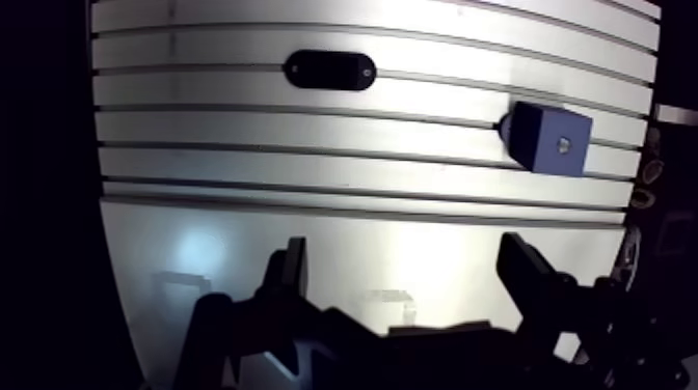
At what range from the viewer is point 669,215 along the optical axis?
5.118 feet

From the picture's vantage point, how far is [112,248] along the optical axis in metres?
0.519

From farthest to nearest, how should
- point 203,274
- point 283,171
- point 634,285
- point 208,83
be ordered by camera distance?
1. point 634,285
2. point 203,274
3. point 283,171
4. point 208,83

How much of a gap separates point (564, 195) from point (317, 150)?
1.157ft

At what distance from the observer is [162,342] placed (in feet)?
1.916

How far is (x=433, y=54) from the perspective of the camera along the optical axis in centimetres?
43.6

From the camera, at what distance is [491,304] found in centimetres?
55.2

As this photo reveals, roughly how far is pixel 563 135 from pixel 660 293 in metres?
2.239

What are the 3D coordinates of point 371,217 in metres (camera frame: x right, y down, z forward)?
(0.047, 0.023, 0.504)

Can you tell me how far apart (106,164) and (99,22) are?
196mm

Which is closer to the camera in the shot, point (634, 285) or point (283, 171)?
point (283, 171)

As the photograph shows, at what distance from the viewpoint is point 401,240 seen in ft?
1.677

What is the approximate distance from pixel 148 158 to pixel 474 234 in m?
0.445

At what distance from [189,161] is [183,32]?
0.164 m

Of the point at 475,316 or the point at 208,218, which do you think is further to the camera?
the point at 475,316

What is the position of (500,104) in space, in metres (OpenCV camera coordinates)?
(0.207, -0.118, 0.456)

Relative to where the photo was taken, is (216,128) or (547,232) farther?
(547,232)

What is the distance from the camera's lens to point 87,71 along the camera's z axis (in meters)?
0.440

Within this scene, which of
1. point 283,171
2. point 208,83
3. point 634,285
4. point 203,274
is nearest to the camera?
point 208,83

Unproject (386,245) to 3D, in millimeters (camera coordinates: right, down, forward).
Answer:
(69, 60, 514)

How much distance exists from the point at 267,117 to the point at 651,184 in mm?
1828

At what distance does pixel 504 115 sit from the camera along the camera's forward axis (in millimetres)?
461

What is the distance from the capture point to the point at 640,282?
1.700m
